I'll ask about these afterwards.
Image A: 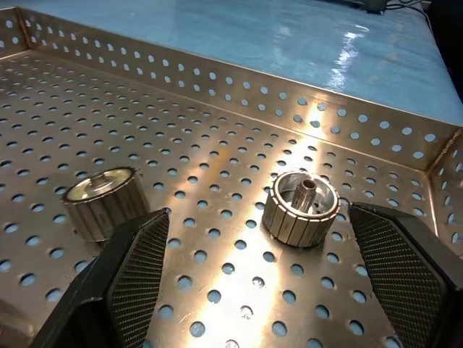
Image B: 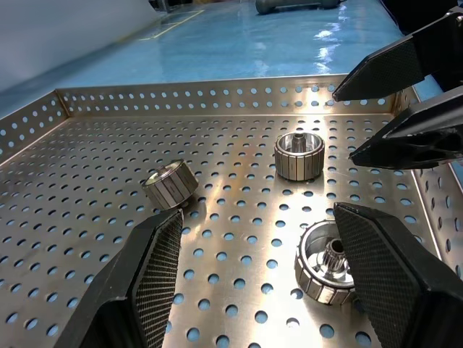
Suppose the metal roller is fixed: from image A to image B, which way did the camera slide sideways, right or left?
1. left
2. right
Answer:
2
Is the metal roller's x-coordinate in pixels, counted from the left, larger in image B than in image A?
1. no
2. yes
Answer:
1
